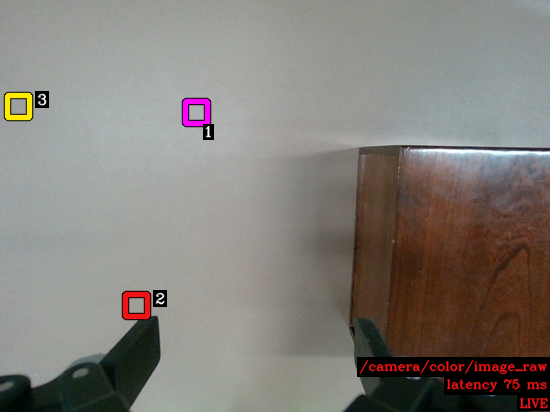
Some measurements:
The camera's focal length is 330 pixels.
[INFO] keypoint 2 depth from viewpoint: 65.3 centimeters.
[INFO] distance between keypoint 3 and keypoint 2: 42.2 centimeters.
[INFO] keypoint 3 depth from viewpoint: 59.3 centimeters.
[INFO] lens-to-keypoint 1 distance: 59.0 centimeters.
